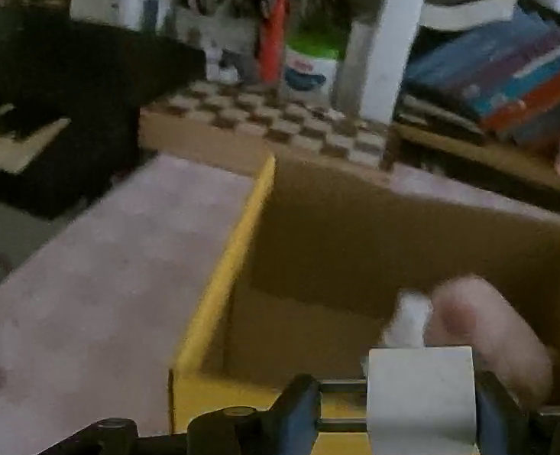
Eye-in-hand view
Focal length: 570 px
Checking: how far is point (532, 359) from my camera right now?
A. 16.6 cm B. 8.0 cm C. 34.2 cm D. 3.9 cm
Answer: C.
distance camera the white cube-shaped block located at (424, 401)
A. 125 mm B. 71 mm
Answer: A.
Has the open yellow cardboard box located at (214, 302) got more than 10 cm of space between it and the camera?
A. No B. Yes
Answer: B.
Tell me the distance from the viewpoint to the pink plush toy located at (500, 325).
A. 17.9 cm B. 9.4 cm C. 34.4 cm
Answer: C.
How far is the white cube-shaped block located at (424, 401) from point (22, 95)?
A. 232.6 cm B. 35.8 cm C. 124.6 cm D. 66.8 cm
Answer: D.
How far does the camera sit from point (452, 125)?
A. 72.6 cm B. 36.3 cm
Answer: A.
